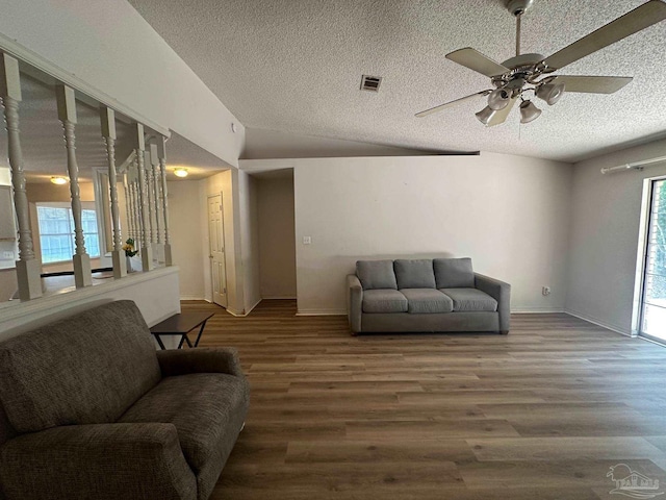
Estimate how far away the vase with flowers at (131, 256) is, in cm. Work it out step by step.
Edge pixels: (128, 237), (135, 270)
Real span ≈ 34.2 cm
Apparent span = √((135 − 128)² + (270 − 237)²) = 34 px
Focal length ≈ 270 px
Distance from the camera = focal length × real span / apparent span = 270 × 34.2 / 34 = 271.6 cm
